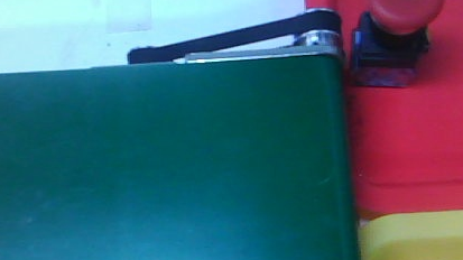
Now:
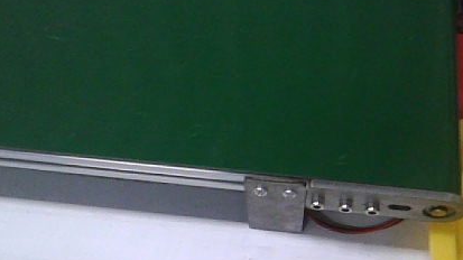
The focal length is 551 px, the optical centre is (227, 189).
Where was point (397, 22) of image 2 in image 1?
[276, 133]
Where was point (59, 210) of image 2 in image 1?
out of view
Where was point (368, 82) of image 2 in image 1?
[249, 222]
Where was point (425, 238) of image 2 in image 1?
out of view
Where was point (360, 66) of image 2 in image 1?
[238, 201]
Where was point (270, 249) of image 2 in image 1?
out of view
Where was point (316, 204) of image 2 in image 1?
out of view
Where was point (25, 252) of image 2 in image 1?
out of view
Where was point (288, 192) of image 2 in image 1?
out of view
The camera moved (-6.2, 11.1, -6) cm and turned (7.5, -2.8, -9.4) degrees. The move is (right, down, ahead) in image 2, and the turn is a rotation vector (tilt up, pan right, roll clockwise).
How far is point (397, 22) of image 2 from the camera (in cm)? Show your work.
Same point in image 1: (276, 133)
Lens distortion: small
With the camera's turn undone = (276, 133) rotated by (-7.5, 2.8, 9.4) degrees = (306, 216)
Parallax in y = 216 − 22 = 194 px
Pixels from centre = 216 − 189 = 27 px
Depth = (focal length × move down − pixels from centre × move ahead) ÷ parallax = (551 × 11.1 − 27 × (-6)) ÷ 194 = (6116.1 − (-162)) ÷ 194 = 6278.1 ÷ 194 = 32.4 cm
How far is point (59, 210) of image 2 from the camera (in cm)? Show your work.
Same point in image 1: out of view, so can't triangulate
Estimated depth ≈ 36.9 cm
